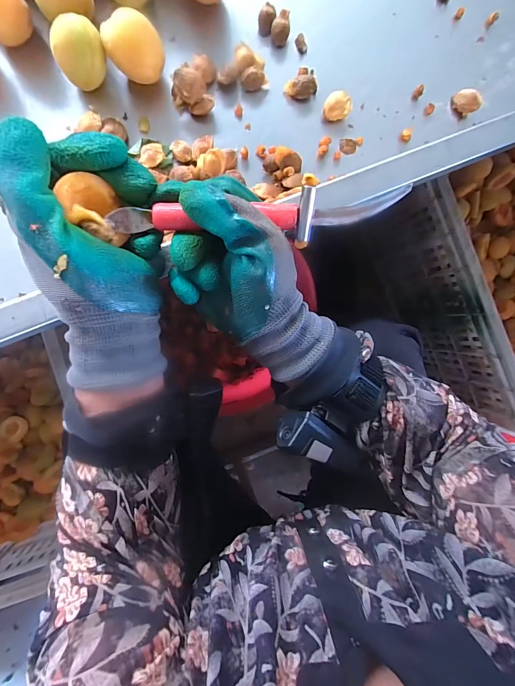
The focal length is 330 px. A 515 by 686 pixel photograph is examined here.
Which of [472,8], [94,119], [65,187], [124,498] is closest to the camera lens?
[65,187]

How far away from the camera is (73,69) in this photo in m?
0.283

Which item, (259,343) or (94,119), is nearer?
(259,343)

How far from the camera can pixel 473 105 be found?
1.119ft

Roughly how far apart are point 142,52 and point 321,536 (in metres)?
0.436

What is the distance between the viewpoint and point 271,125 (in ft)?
1.112

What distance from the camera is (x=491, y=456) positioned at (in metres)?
0.239

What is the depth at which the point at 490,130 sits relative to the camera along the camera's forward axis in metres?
0.299

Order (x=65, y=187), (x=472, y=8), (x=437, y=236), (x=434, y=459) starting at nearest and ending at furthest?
(x=65, y=187) < (x=434, y=459) < (x=472, y=8) < (x=437, y=236)

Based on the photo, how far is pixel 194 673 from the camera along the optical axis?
185 millimetres

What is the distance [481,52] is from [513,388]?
459 mm

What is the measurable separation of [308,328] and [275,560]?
0.575 feet

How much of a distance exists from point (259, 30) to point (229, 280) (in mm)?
285

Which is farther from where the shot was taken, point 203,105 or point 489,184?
point 489,184

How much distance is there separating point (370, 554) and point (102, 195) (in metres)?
0.308

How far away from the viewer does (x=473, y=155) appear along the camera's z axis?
0.961 ft

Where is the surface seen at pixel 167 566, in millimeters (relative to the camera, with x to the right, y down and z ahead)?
(-69, 172, 254)

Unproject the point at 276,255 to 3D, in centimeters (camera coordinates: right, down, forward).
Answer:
(1.2, -5.5, 20.7)

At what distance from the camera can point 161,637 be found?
0.200 metres

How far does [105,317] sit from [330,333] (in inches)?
6.05

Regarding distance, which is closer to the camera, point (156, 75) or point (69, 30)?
point (69, 30)

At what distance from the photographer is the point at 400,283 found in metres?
0.714

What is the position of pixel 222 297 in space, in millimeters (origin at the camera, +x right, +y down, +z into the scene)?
(-24, -32, 232)
